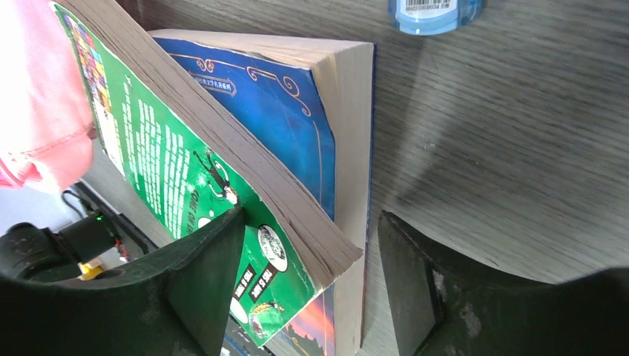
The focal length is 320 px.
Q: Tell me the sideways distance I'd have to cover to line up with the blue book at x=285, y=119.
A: 0.4 in left to line up with the blue book at x=285, y=119.
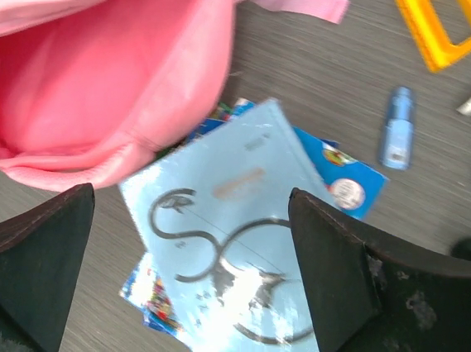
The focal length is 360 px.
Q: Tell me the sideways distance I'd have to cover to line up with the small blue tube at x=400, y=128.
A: 8.0 in right to line up with the small blue tube at x=400, y=128.
